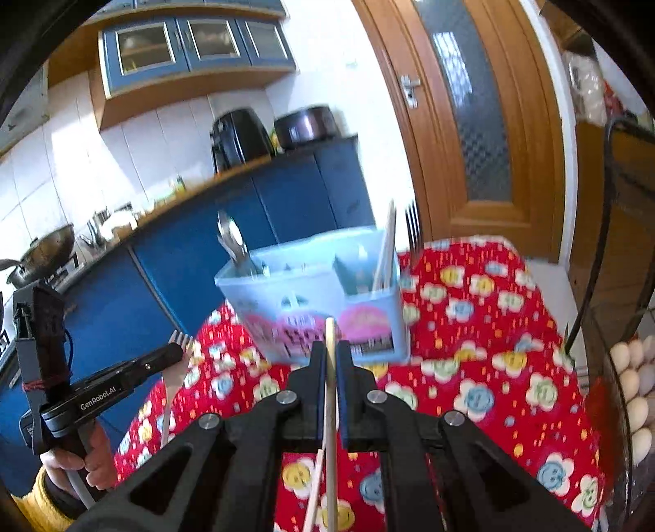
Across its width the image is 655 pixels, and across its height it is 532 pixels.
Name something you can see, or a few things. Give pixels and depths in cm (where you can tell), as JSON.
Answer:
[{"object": "yellow sleeve", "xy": [41, 504]}, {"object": "wooden chopstick", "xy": [329, 332]}, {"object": "white fork", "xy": [176, 369], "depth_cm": 18.2}, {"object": "box", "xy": [310, 295], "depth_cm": 22.5}, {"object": "metal spoon", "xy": [230, 242], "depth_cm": 29.0}, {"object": "wooden door", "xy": [484, 122], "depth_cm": 90.3}]

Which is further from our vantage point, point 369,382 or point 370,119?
point 370,119

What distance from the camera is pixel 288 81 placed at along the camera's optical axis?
1.28m

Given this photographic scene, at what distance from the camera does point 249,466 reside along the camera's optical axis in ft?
0.15

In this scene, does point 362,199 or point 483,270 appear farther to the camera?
point 362,199

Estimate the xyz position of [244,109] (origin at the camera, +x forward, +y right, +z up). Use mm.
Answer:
(924, -366, 704)

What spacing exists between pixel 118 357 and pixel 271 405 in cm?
68.5

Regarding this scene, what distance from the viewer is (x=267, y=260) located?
11.75 inches

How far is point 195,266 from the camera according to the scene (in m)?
0.67

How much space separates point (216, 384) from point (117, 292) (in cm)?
44.3

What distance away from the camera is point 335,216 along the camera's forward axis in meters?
1.23

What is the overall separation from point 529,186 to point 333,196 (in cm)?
102.3

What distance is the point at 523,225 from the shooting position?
104.1 cm

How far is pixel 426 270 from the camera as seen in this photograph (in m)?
0.39

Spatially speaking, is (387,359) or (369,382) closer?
(369,382)

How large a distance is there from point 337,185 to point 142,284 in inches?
38.70

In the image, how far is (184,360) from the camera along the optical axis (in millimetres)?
193

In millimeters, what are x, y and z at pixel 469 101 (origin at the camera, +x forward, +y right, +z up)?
(884, 675, 811)
